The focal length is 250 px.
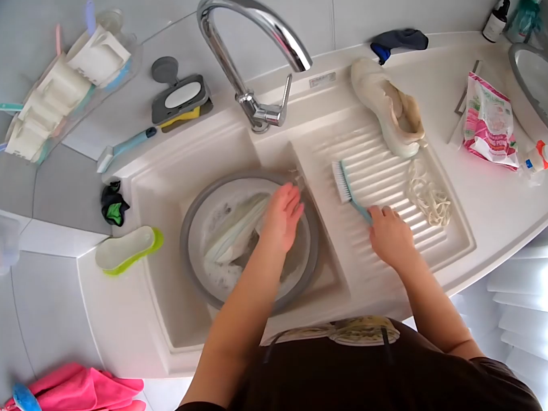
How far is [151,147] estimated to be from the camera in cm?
60.4

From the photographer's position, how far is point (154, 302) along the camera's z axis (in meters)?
0.54

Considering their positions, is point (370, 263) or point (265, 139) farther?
point (265, 139)

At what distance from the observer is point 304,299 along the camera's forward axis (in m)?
0.57

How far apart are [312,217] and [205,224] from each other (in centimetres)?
32.5

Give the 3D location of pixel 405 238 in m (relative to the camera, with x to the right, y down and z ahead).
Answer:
(0.222, 0.056, 0.374)

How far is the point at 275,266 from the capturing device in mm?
411

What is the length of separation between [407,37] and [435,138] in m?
0.29

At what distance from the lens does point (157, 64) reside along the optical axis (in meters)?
0.40

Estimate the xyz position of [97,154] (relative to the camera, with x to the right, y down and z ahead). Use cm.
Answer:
(-51.8, -14.9, 57.3)

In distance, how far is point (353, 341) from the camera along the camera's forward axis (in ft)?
0.77

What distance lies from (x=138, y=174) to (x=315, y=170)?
0.50 m

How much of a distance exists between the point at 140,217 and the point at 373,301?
606 mm

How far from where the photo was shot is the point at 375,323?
10.12 inches

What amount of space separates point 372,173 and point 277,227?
24.0 centimetres

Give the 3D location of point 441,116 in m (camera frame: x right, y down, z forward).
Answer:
(0.399, -0.222, 0.471)

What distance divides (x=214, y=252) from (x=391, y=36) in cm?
76.1

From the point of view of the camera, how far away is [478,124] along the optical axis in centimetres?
38.5

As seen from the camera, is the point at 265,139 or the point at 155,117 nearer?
the point at 155,117

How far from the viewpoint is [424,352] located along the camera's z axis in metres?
0.20
